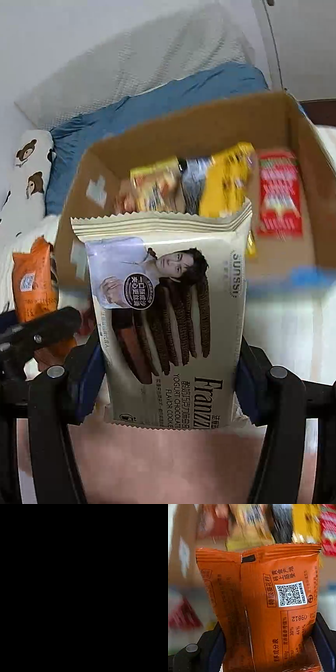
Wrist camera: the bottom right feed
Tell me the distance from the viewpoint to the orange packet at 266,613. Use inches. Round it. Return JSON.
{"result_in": 4}
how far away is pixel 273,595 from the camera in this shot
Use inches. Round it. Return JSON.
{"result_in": 3}
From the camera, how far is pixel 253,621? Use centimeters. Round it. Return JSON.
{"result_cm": 9}
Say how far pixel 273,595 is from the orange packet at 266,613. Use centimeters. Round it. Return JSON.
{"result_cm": 1}
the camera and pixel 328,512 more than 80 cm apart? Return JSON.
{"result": false}
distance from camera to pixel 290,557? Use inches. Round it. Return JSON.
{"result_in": 3}
